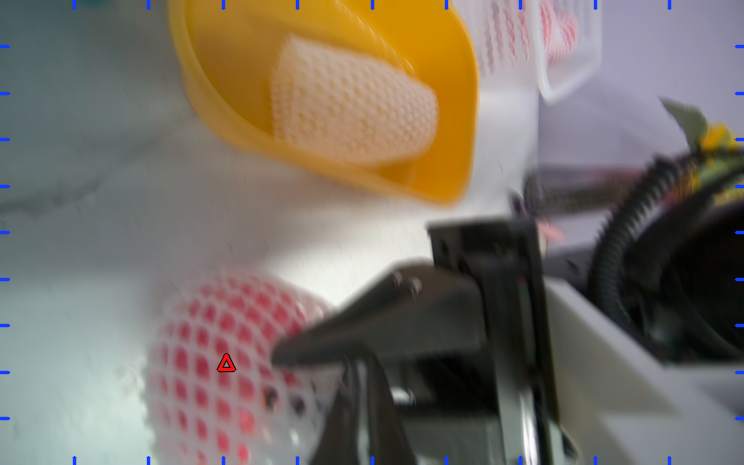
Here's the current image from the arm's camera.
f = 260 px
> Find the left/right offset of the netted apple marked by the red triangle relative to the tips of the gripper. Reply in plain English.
Something like 0.052 m to the left.
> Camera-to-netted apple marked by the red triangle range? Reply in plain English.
The netted apple marked by the red triangle sits about 0.097 m away.
